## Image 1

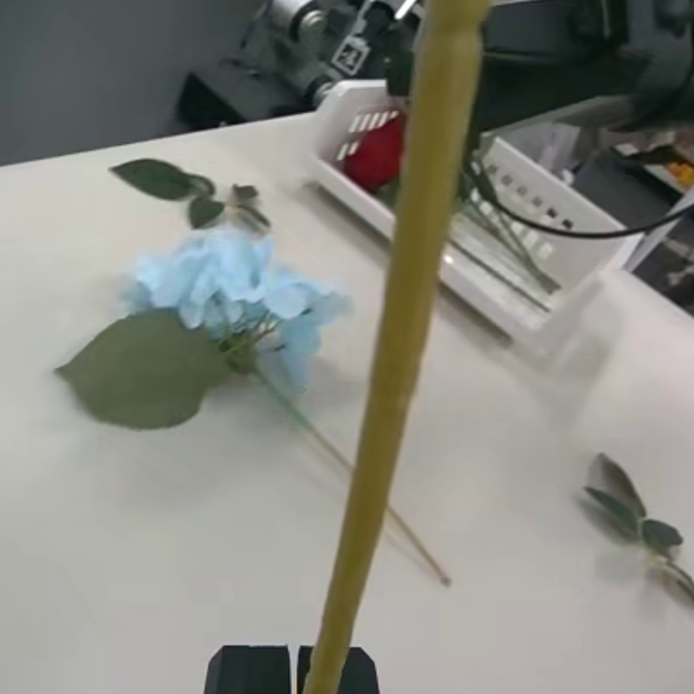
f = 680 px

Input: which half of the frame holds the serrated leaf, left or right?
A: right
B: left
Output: B
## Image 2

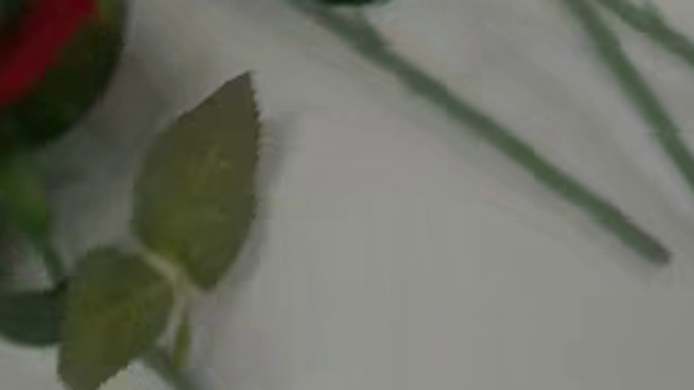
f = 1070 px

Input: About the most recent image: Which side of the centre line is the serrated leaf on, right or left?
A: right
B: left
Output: B
